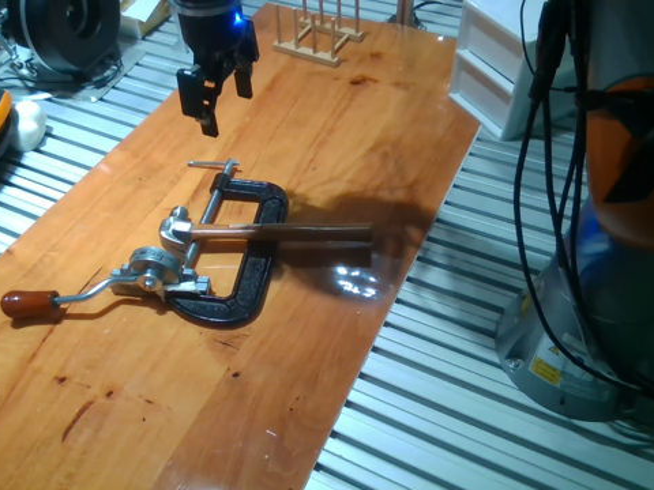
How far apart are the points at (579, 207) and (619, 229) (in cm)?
4.7
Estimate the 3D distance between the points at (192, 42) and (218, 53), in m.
0.037
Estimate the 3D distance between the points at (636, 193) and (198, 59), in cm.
49.5
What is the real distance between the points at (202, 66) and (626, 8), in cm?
45.7
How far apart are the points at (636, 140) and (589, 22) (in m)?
0.103
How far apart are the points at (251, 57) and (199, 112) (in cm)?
13.4
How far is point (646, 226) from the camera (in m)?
0.508
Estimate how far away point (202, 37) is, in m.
0.717
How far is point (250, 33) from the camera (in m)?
0.803
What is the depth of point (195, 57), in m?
0.742
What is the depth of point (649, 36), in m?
0.463
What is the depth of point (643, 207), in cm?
50.1
